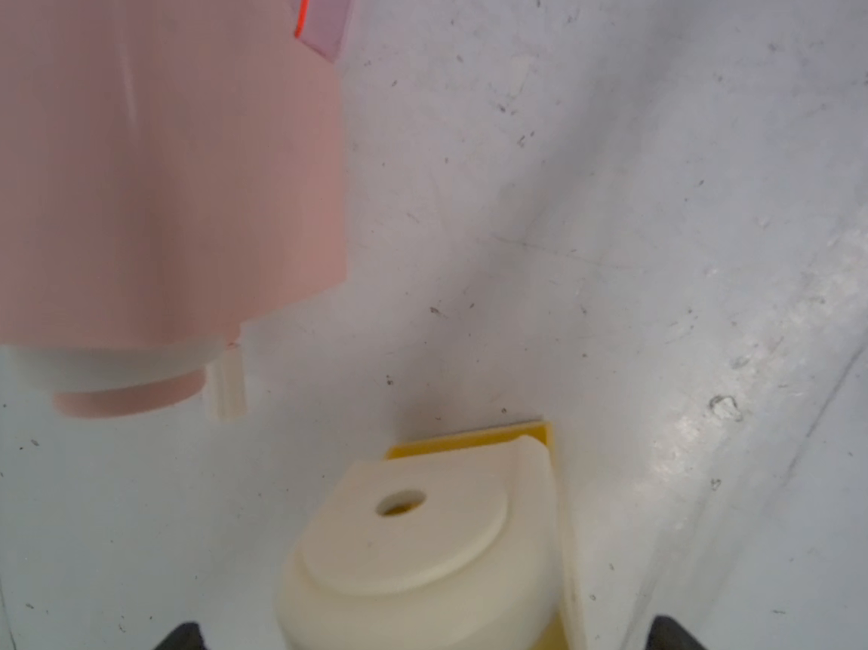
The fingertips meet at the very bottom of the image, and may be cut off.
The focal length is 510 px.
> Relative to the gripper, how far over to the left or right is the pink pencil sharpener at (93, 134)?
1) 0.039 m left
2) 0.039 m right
1
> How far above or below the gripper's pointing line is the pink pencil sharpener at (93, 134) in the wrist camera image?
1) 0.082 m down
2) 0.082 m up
2
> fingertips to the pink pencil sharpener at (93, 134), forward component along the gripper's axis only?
0.006 m
